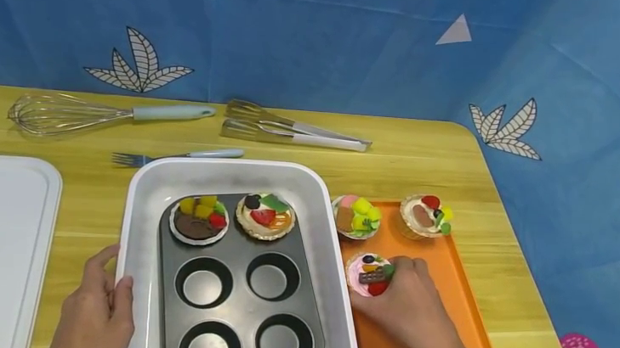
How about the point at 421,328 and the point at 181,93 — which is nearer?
the point at 421,328

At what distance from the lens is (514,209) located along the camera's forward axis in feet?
2.550

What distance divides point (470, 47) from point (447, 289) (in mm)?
392

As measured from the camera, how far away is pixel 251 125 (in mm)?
643

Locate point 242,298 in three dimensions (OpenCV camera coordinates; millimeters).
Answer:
(-82, 166, 485)

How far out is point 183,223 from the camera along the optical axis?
1.565 ft

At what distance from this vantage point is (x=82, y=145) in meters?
0.563

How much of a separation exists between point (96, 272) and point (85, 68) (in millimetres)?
362

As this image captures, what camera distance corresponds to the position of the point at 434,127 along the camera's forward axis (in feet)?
2.564

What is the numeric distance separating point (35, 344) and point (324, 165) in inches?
18.18

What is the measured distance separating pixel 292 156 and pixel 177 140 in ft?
0.587

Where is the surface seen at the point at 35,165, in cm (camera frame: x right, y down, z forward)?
(-36.8, -1.2, 52.0)

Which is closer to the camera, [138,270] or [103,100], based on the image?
[138,270]

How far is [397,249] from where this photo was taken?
2.040 ft

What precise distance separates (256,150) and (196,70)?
0.161m

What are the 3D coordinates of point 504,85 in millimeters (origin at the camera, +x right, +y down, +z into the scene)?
(306, -157, 696)

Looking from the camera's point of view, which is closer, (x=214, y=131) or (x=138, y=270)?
(x=138, y=270)

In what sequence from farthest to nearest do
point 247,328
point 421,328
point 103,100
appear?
point 103,100 > point 247,328 > point 421,328

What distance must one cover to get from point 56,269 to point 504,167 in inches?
28.57

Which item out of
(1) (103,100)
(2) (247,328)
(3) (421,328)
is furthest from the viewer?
(1) (103,100)

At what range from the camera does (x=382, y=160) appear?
0.700 meters

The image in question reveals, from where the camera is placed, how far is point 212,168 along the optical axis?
0.555m

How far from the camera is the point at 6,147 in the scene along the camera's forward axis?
1.756 feet
